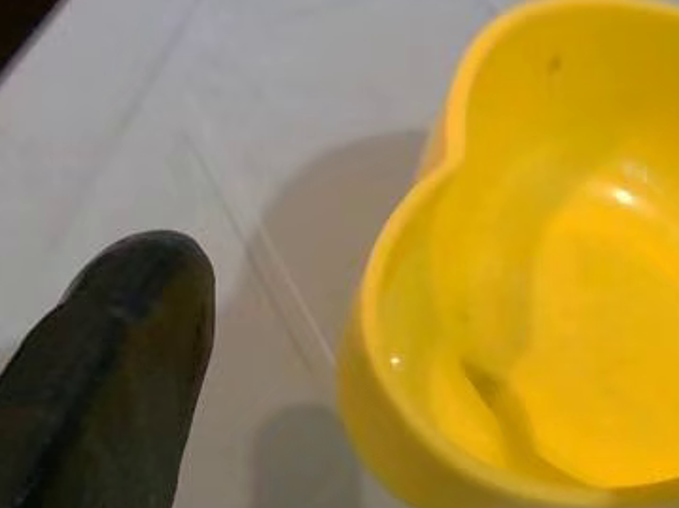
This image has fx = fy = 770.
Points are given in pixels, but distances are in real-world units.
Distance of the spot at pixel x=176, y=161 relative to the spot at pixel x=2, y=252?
Roughly 1.5 inches in a straight line.
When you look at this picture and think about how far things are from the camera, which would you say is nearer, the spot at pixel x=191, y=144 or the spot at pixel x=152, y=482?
The nearer one is the spot at pixel x=152, y=482.
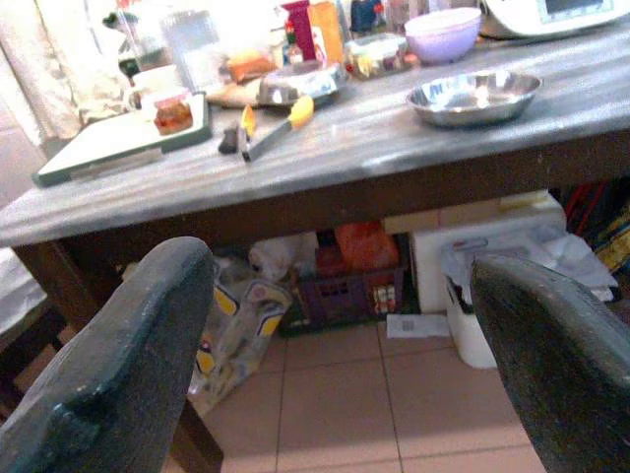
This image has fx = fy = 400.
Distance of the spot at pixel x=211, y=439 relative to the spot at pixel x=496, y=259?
Roughly 38.3 inches in a straight line.
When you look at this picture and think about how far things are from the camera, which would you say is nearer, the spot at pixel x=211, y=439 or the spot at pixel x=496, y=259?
The nearer one is the spot at pixel x=496, y=259.
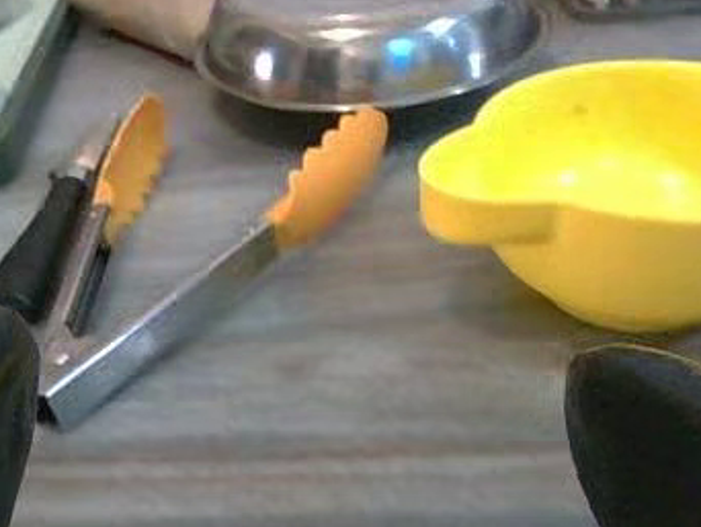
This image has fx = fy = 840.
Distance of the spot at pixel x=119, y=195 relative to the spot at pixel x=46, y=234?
Roughly 1.4 inches in a straight line.
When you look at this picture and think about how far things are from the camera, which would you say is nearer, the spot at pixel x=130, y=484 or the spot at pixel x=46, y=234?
The nearer one is the spot at pixel x=130, y=484.
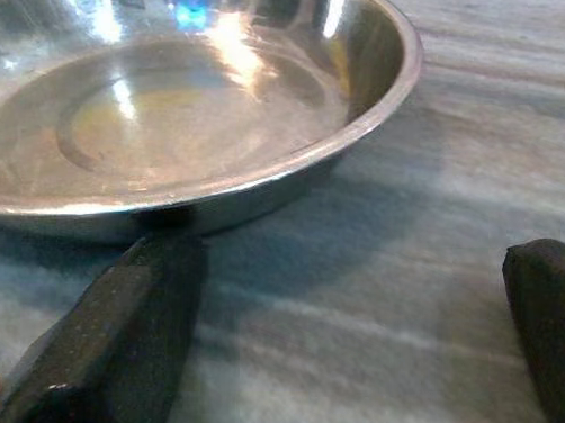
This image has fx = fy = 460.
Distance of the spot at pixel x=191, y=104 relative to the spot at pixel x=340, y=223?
Roughly 3.1 inches in a straight line.
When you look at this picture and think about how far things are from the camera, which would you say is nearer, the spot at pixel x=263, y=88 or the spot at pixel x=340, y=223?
The nearer one is the spot at pixel x=340, y=223.
